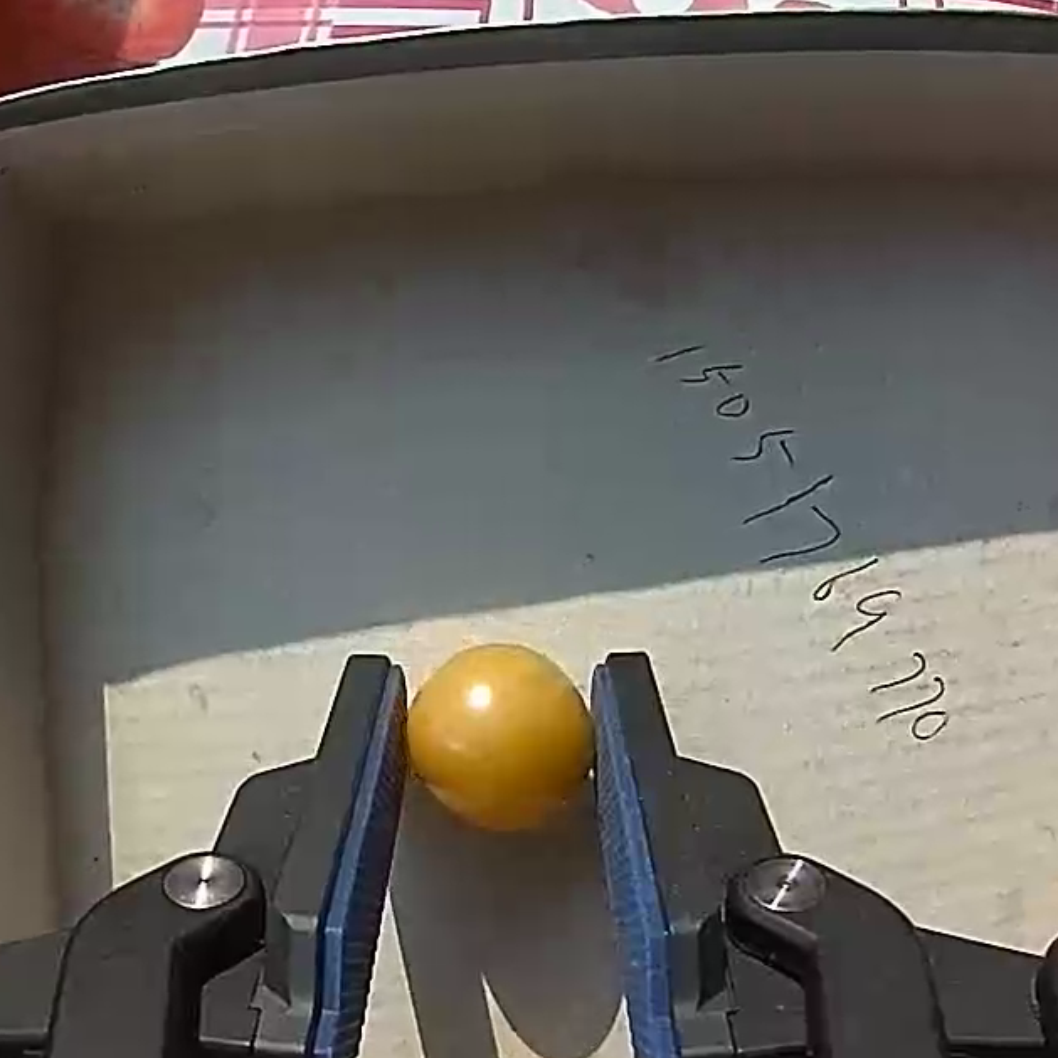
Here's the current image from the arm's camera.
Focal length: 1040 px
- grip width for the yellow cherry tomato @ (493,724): 0.8 inches
